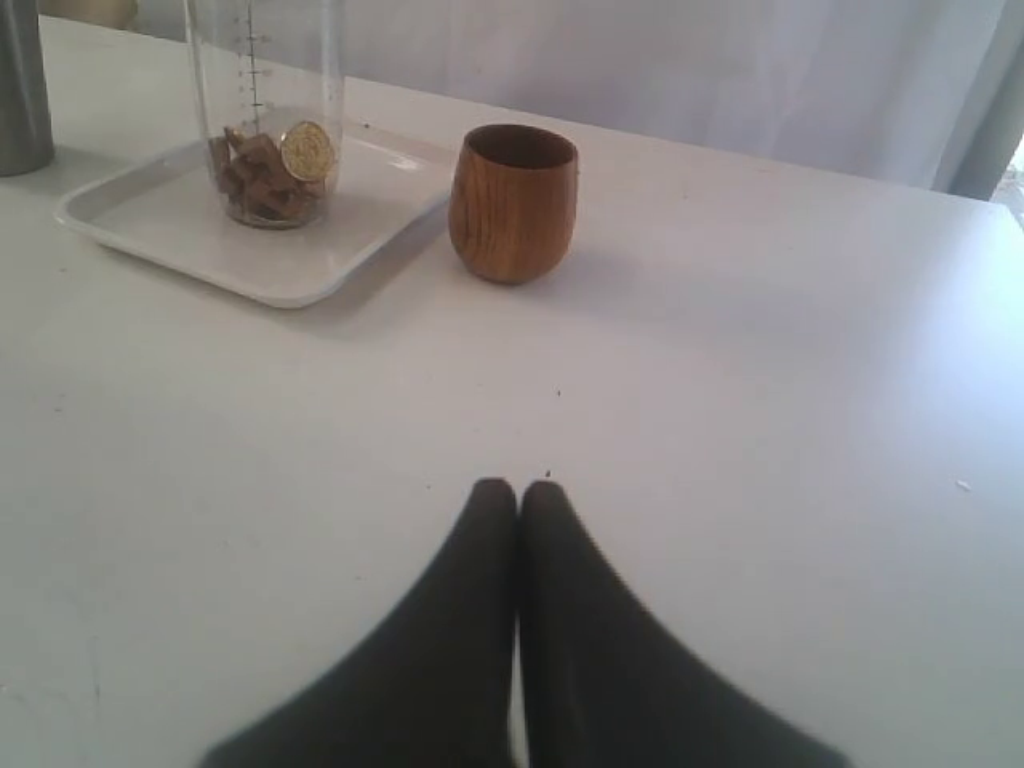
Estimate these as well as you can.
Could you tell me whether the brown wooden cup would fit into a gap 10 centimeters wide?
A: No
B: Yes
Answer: B
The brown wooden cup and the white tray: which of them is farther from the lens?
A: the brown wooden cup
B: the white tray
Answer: B
